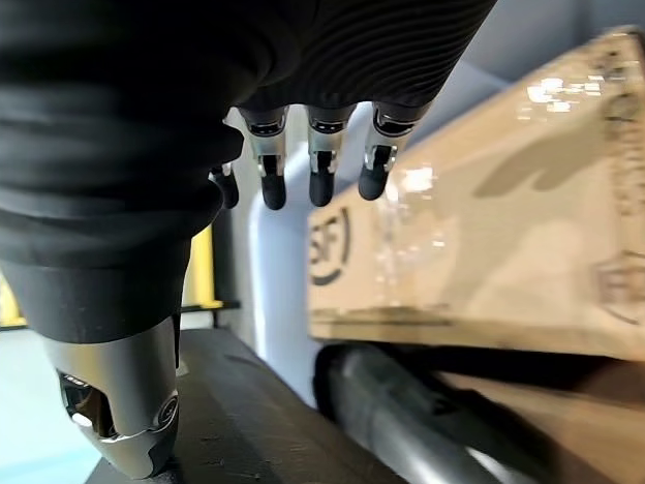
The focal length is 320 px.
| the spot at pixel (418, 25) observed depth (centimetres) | 7 |
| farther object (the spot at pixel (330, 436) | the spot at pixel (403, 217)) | spot at pixel (403, 217) |
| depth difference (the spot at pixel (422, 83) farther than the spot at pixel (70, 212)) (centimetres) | 4 |
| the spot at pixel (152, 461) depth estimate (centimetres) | 9 |
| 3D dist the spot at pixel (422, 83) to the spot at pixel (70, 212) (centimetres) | 9 |
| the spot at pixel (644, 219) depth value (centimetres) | 13 |
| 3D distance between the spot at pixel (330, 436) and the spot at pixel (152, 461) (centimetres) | 7 |
